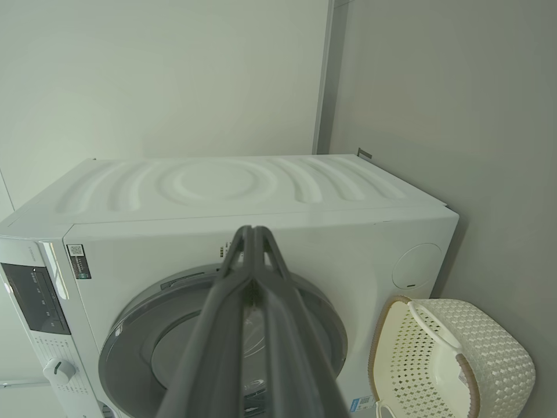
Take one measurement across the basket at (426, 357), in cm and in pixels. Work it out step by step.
Physical span ≈ 27.1 cm
Endpoints: (369, 357), (530, 357)
Span in pixels = 530 - 369 = 161 px
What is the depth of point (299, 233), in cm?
46.9
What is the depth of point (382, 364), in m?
0.611
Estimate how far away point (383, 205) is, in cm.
54.9
